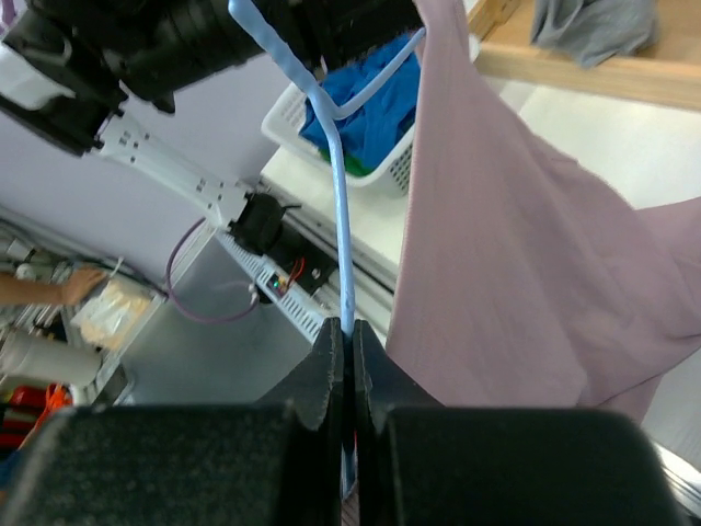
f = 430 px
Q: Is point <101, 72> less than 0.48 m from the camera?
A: yes
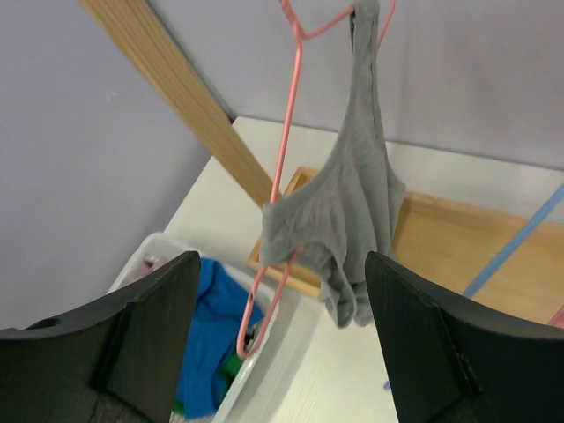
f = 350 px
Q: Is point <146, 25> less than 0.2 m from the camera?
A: no
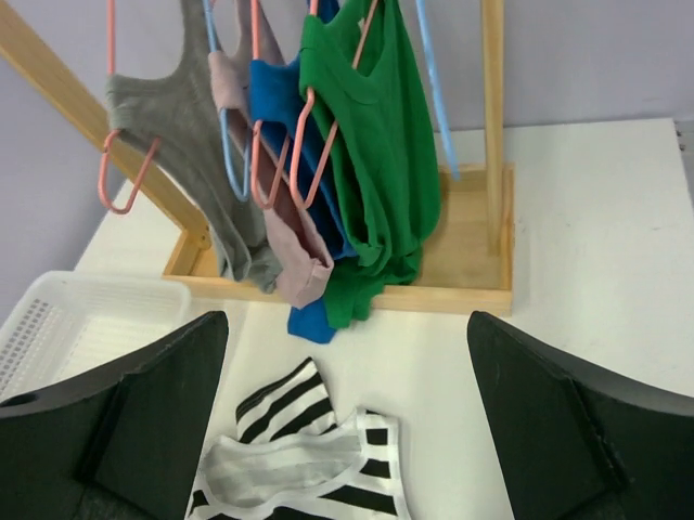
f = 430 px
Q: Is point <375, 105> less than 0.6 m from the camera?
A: yes
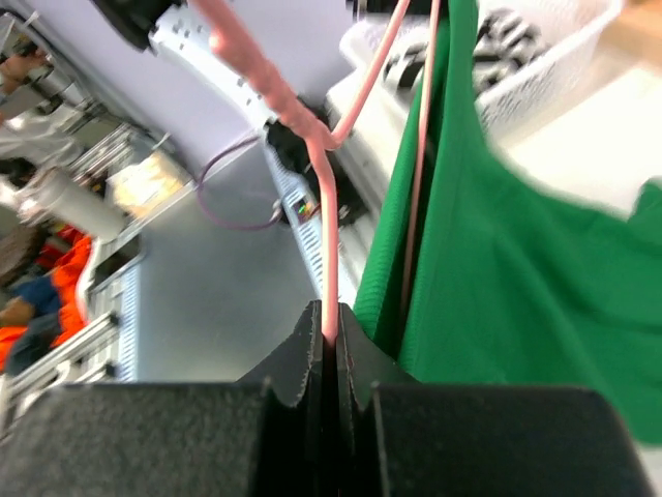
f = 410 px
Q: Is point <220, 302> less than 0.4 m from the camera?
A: no
